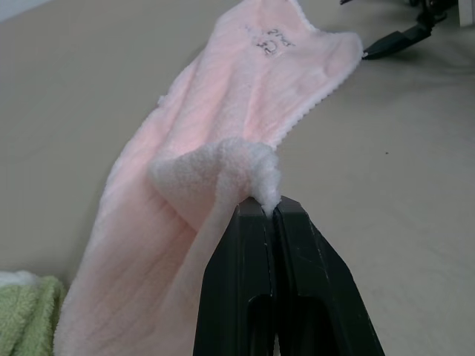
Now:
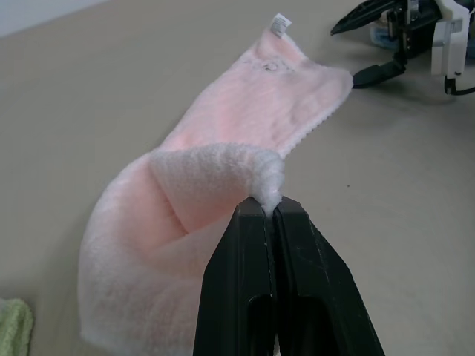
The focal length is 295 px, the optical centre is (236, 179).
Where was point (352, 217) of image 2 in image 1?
[395, 185]
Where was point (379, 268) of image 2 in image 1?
[428, 238]
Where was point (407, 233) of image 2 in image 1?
[456, 201]
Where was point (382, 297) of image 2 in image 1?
[433, 268]
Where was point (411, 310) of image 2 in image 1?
[467, 282]
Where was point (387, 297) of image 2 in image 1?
[439, 268]
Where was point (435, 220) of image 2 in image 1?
out of view
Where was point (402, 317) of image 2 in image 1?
[458, 289]
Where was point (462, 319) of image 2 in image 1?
out of view
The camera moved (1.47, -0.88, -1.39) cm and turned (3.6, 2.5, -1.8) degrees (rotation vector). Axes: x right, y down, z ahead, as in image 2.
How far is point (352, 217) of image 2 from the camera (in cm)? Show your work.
In image 1: (395, 185)
Lens distortion: small
Without the rotation = (395, 185) rotated by (-3.6, -2.5, 1.8) degrees = (379, 208)
Parallax in x = 379 − 352 = 27 px
Pixels from centre = 379 − 236 = 143 px
Depth = (focal length × move right − pixels from centre × move ahead) / parallax = (295 × 1.47 − 143 × (-1.39)) / 27 = (433.65 − (-198.77)) / 27 = 632.42 / 27 = 23.4 cm
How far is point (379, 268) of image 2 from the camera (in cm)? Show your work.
In image 1: (428, 238)
Lens distortion: small
Without the rotation = (428, 238) rotated by (-3.6, -2.5, 1.8) degrees = (411, 261)
Parallax in x = 411 − 379 = 32 px
Pixels from centre = 411 − 236 = 175 px
Depth = (focal length × move right − pixels from centre × move ahead) / parallax = (295 × 1.47 − 175 × (-1.39)) / 32 = (433.65 − (-243.25)) / 32 = 676.9 / 32 = 21.2 cm
